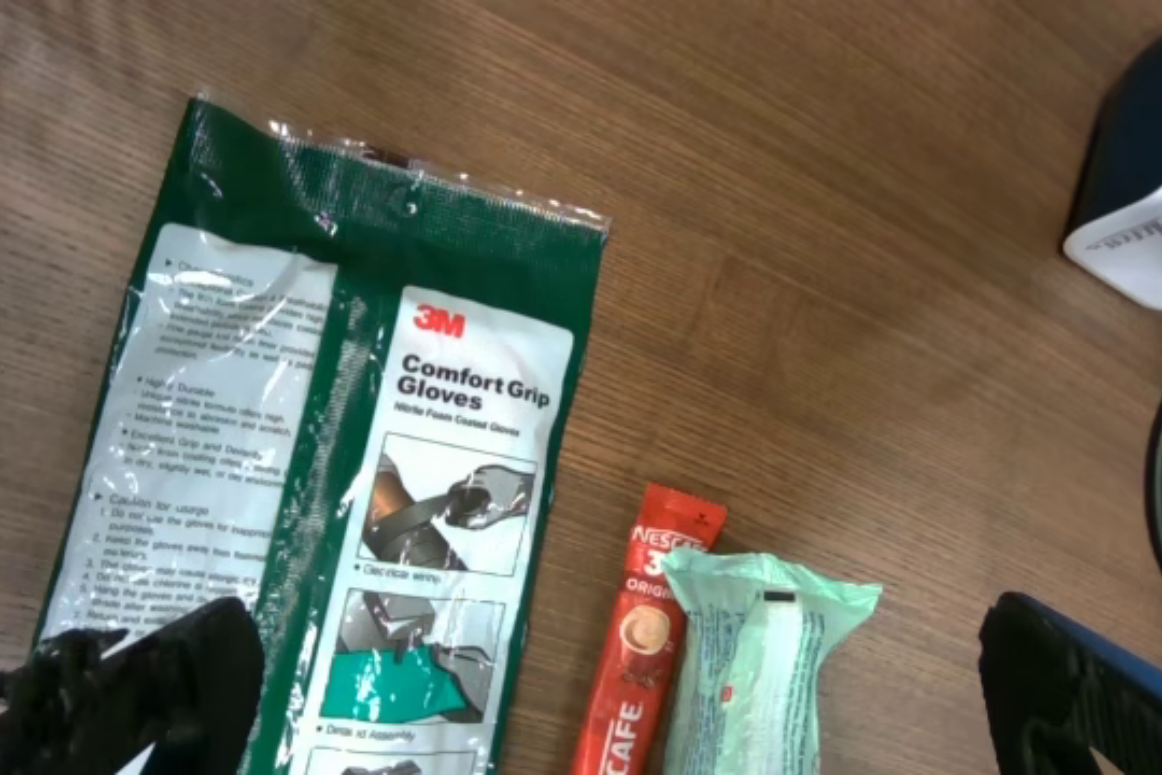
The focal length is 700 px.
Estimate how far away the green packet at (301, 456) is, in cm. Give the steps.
Actual size ≈ 13.2 cm
Endpoints: (99, 403), (542, 520)
Size in the image = √((542 - 99)² + (520 - 403)²) = 458 px
Depth = focal length × actual size / size in the image = 700 × 13.2 / 458 = 20.2 cm
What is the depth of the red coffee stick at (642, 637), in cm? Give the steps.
Actual size ≈ 2.5 cm
Endpoints: (609, 627), (677, 649)
Size in the image = √((677 - 609)² + (649 - 627)²) = 71 px
Depth = focal length × actual size / size in the image = 700 × 2.5 / 71 = 24.6 cm
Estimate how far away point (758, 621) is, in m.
0.230
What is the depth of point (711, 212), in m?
0.273
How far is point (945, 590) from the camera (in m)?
0.304
